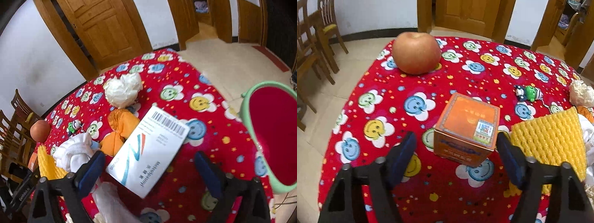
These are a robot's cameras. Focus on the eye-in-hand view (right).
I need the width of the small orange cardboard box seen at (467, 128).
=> approx. 4.4 cm
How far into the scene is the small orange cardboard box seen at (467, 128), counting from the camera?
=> approx. 9.0 cm
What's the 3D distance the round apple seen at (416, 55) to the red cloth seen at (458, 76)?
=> approx. 7.1 cm
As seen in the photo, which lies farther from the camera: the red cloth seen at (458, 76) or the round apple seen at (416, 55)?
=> the red cloth
